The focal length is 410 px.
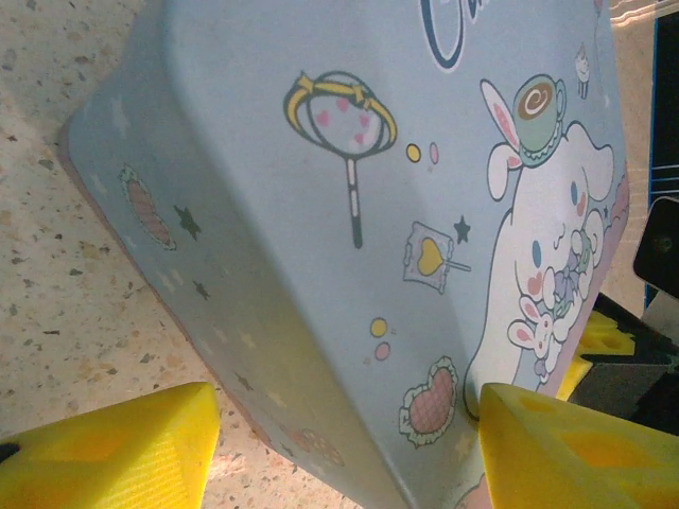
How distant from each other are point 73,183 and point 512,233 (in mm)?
109

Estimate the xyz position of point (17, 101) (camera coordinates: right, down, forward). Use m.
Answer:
(-0.074, -0.035, 0.094)

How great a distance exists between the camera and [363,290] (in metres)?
0.07

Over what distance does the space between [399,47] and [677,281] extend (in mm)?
189

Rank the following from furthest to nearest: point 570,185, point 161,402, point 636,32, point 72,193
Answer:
point 636,32 > point 570,185 > point 72,193 > point 161,402

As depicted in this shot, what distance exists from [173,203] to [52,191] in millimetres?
54

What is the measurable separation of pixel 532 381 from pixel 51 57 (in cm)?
14.7

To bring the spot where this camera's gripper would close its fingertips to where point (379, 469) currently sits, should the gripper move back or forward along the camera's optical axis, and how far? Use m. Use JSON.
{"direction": "back", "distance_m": 0.017}

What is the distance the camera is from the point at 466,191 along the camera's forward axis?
84 mm

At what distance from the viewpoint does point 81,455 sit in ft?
0.21

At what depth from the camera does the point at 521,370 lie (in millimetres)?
106

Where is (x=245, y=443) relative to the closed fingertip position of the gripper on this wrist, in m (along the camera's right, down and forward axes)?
(-0.032, 0.029, 0.043)

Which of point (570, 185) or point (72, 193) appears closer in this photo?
point (72, 193)

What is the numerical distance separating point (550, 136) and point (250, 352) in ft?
0.32

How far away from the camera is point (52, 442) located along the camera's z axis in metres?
0.07

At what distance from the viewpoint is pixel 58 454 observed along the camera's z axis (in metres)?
0.06

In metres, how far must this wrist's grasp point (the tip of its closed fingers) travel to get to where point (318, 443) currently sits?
0.01

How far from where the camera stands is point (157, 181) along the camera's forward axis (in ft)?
0.22

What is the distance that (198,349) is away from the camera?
0.12m

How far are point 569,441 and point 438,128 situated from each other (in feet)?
0.19

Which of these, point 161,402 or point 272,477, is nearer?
point 161,402

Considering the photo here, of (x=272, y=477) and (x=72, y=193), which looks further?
(x=272, y=477)

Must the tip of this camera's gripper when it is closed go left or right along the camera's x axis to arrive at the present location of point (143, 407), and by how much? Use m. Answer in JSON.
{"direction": "left", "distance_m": 0.038}

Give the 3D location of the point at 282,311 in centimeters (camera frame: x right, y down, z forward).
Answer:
(-0.9, 0.9, 6.3)

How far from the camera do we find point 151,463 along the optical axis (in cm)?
6.4

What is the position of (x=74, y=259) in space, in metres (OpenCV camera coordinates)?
(-0.066, 0.001, 0.102)

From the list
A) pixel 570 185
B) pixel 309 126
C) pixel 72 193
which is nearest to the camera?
pixel 309 126
